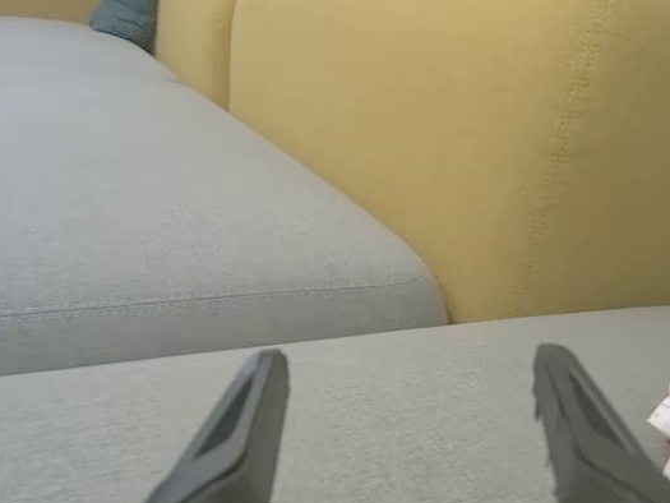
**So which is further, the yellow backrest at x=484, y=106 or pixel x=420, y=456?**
yellow backrest at x=484, y=106

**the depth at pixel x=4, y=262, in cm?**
51.6

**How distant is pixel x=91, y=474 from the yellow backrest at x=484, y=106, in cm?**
53.3

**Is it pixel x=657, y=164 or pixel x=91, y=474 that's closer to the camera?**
pixel x=91, y=474

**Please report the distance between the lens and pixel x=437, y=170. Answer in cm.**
73.8

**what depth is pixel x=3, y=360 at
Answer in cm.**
47.3

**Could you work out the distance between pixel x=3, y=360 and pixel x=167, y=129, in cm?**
54.5

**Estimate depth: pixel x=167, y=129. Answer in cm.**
95.5

